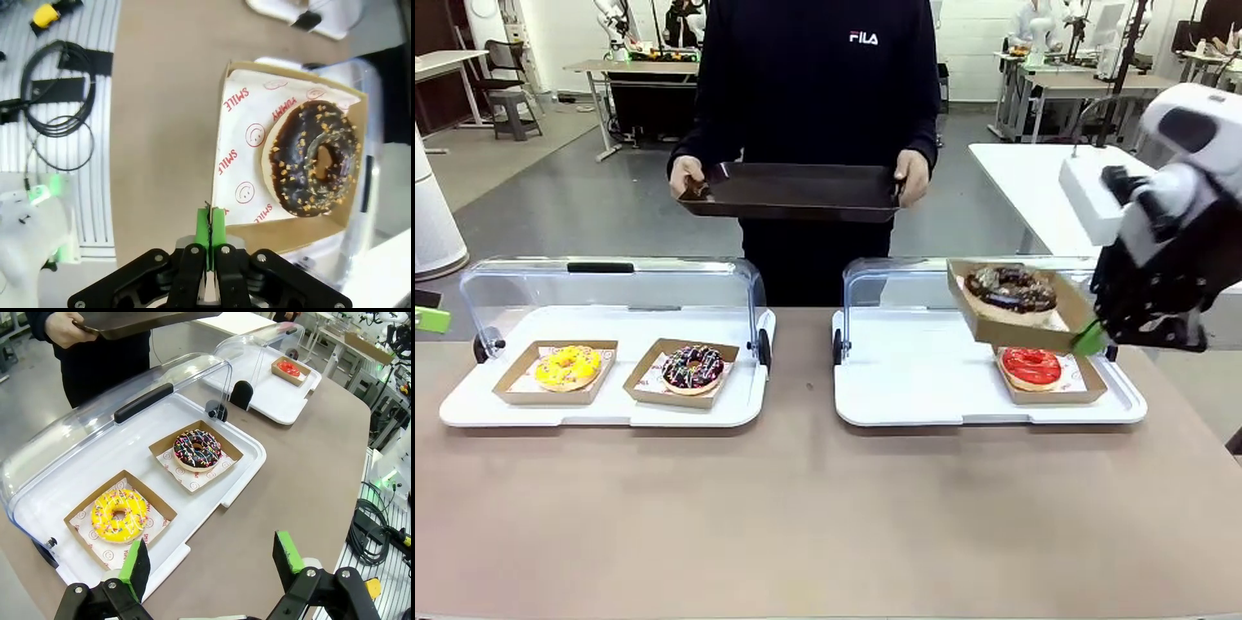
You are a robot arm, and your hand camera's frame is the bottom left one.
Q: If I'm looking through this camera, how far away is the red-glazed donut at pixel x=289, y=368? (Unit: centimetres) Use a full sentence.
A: The red-glazed donut at pixel x=289, y=368 has a depth from the camera of 75.1 centimetres.
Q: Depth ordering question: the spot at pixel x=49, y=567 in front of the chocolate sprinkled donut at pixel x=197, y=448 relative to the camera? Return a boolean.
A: True
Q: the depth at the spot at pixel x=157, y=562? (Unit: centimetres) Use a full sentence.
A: Along the camera's viewing axis, the spot at pixel x=157, y=562 is 33.8 centimetres out.
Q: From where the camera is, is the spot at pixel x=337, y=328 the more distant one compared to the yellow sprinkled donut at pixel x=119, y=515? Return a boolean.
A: True
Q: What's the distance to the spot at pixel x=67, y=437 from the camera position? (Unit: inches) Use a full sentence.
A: The spot at pixel x=67, y=437 is at a depth of 9.3 inches.
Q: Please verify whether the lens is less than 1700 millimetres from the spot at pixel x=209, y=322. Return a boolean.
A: True
